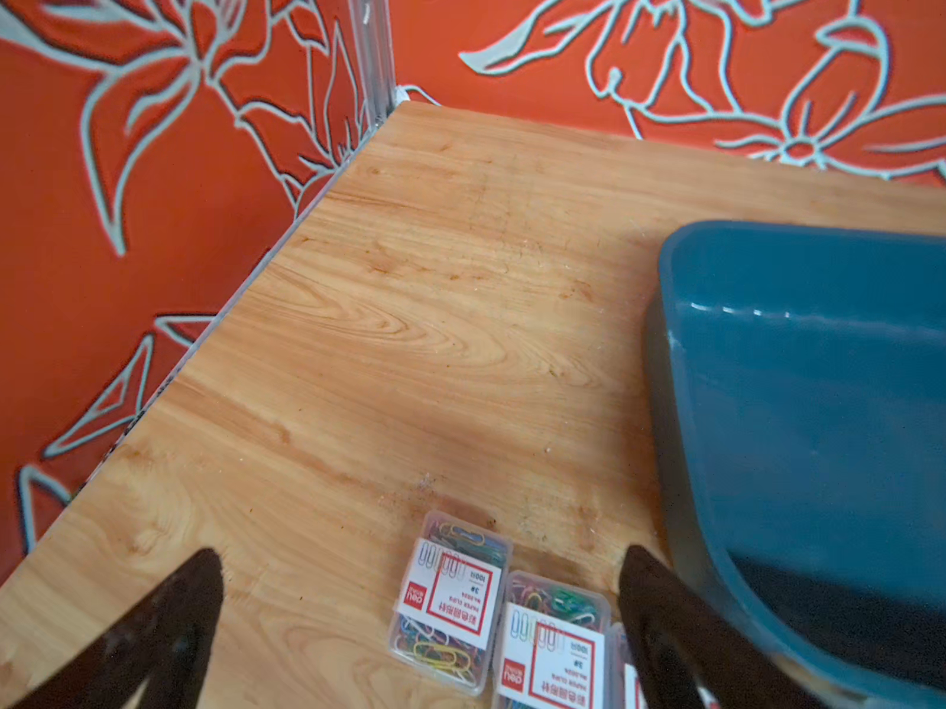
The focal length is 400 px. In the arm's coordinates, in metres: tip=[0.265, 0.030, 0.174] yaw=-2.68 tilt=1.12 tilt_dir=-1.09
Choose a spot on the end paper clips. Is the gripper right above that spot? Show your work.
End paper clips: pixel (449, 599)
Spot straight below the gripper: (431, 617)
Offset right in the image ≈ 0.009 m
Offset up in the image ≈ 0.008 m
Image right, in the arm's axes = (cos(yaw), sin(yaw)) = (cos(-2.68), sin(-2.68)) = (-0.895, -0.445)
Image up, in the arm's axes = (-sin(yaw), cos(yaw)) = (0.445, -0.895)
Move = offset right × image right + offset up × image up = 0.009 × (-0.895, -0.445) + 0.008 × (0.445, -0.895) = (-0.004, -0.011) m
Goal = tip + move = (0.265, 0.030) + (-0.004, -0.011) = (0.261, 0.019) m
Length of the move = √((-0.004)² + (-0.011)²) = 0.012 m
Lined up (within 0.02 m)? 0.012 < 0.02, so yes
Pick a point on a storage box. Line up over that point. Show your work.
Storage box: pixel (828, 397)
Spot straight below the gripper: (431, 617)
Offset right in the image ≈ 0.275 m
Offset up in the image ≈ 0.117 m
Image right, in the arm's axes = (cos(yaw), sin(yaw)) = (cos(-2.68), sin(-2.68)) = (-0.895, -0.445)
Image up, in the arm's axes = (-sin(yaw), cos(yaw)) = (0.445, -0.895)
Move = offset right × image right + offset up × image up = 0.275 × (-0.895, -0.445) + 0.117 × (0.445, -0.895) = (-0.194, -0.227) m
Goal = tip + move = (0.265, 0.030) + (-0.194, -0.227) = (0.071, -0.197) m
Length of the move = √((-0.194)² + (-0.227)²) = 0.299 m
Already lined up (within 0.02 m)? 0.299 ≥ 0.02, so no
